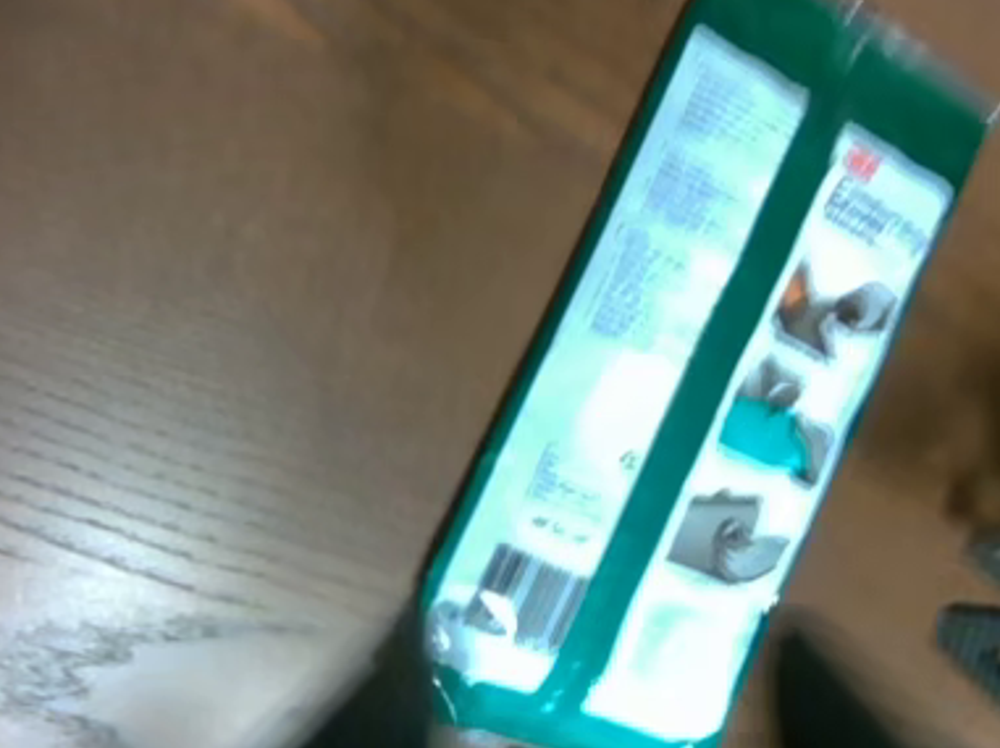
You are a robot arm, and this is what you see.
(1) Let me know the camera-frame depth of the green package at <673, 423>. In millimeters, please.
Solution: 312
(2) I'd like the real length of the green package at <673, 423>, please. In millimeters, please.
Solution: 309
